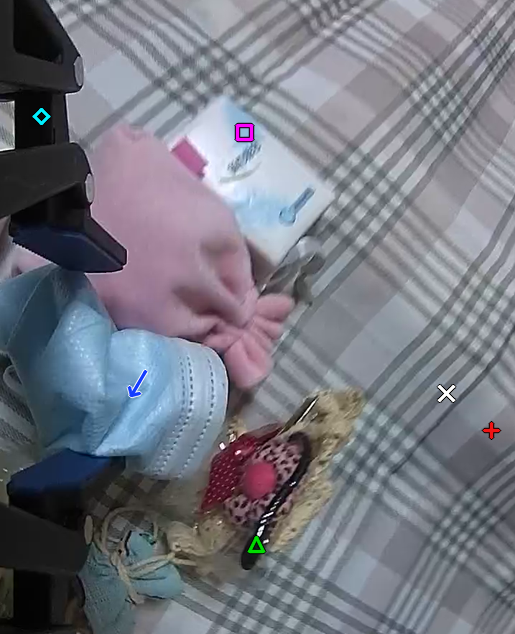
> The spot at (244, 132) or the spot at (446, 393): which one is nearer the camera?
The spot at (244, 132)
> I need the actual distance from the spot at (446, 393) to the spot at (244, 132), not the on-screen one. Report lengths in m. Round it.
About 0.17 meters
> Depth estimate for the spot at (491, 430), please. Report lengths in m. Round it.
About 0.28 meters
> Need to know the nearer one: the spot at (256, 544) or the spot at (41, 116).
The spot at (41, 116)
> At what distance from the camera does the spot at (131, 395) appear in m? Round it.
About 0.15 meters
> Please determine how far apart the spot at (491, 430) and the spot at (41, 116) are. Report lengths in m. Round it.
About 0.28 meters
